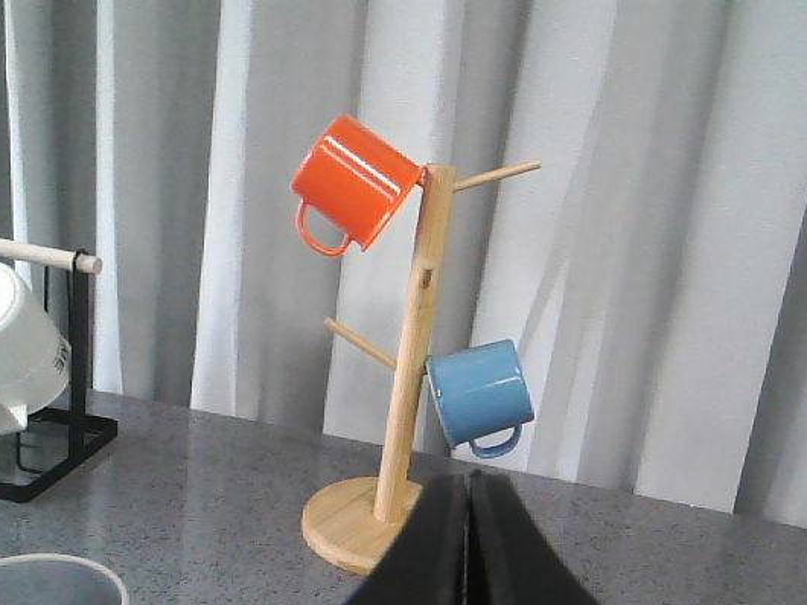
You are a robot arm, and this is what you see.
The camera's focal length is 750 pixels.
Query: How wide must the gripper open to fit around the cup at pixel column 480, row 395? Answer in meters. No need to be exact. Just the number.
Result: 0.07
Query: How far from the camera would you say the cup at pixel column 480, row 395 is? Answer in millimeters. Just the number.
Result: 545
